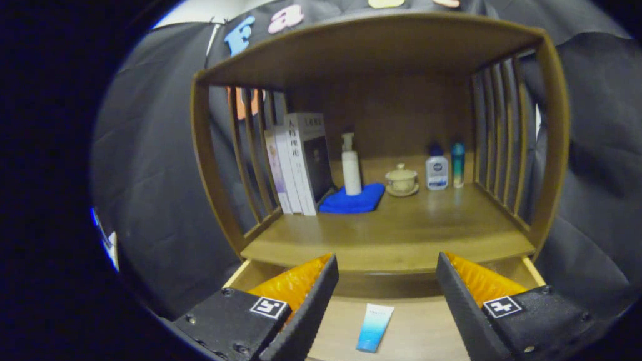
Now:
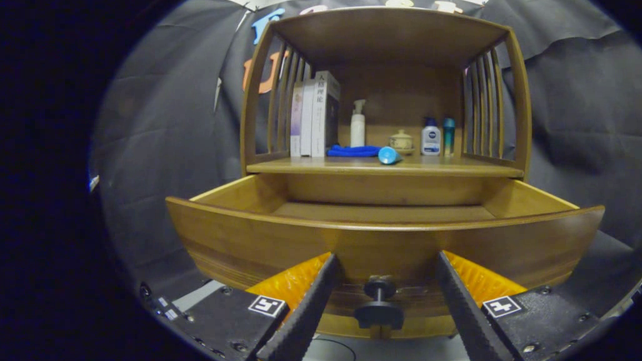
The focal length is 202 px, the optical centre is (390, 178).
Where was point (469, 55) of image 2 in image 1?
[481, 61]
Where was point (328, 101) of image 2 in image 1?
[307, 150]
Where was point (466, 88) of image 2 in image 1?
[477, 102]
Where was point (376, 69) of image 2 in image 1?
[362, 86]
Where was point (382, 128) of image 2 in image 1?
[380, 161]
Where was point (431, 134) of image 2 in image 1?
[436, 166]
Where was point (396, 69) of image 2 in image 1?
[386, 84]
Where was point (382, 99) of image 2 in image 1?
[375, 123]
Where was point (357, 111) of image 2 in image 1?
[347, 147]
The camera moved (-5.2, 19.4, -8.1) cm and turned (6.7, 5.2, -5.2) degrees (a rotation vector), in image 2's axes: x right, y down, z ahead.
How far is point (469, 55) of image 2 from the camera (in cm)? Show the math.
Same point in image 1: (481, 61)
Lens distortion: too large to triangulate
Estimated depth ≈ 46.4 cm
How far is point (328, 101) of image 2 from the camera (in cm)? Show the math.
Same point in image 1: (307, 150)
Lens distortion: too large to triangulate
Estimated depth ≈ 49.4 cm
